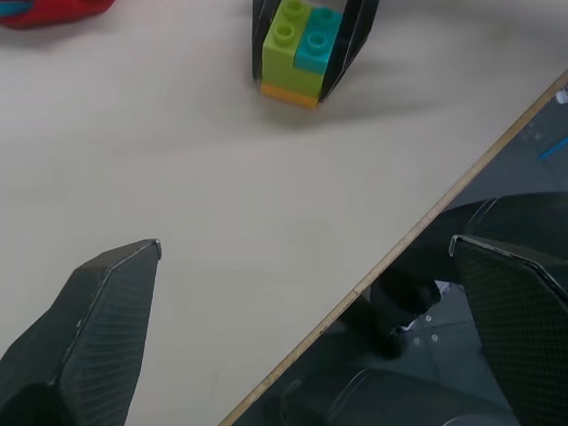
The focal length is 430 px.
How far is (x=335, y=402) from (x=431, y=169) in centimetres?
29.0

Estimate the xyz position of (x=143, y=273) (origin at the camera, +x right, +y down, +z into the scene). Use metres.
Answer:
(-0.029, 0.013, 0.087)

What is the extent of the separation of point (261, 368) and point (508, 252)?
10.8cm

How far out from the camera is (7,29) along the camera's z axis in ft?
0.74

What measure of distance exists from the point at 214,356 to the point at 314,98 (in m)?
0.13

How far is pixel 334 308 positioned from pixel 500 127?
0.433ft

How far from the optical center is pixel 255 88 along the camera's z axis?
221 mm

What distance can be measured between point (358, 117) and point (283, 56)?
4.8 centimetres

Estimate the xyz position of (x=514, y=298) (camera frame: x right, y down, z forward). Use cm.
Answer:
(4.2, 1.6, 8.0)

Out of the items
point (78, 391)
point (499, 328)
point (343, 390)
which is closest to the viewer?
point (78, 391)

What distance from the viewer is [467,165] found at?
0.21 meters

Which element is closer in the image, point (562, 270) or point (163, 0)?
point (562, 270)

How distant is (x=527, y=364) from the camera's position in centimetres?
7.6

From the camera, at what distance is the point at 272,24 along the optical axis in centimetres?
20.6

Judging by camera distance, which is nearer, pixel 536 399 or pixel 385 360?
pixel 536 399

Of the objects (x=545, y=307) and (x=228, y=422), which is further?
(x=228, y=422)

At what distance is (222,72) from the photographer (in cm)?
22.5

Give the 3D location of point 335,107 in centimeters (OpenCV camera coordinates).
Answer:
(2.6, -5.3, 21.9)

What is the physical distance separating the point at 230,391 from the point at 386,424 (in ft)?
0.73

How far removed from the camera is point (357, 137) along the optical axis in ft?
0.70

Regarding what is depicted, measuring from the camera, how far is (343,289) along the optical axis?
18.2 centimetres

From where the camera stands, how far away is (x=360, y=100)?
22.2 cm

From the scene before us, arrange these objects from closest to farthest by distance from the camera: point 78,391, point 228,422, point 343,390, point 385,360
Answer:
point 78,391 < point 228,422 < point 343,390 < point 385,360
